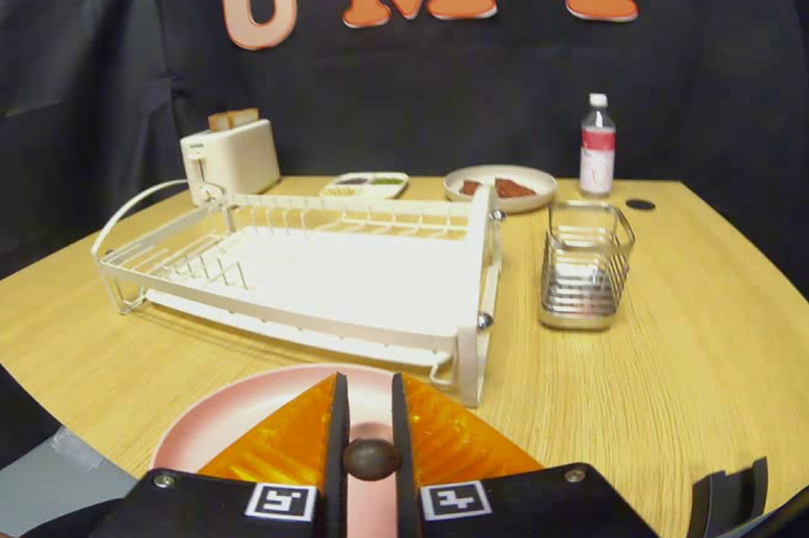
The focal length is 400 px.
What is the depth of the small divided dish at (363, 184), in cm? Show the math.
True size ~ 15.4 cm
Edge pixels: (324, 186), (405, 186)
Size in pixels = 405 - 324 = 81 px
Depth = focal length * true size / size in pixels = 400 * 15.4 / 81 = 76.0 cm
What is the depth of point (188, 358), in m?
0.306
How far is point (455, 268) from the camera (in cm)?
42.9
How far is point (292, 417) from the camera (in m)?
0.110
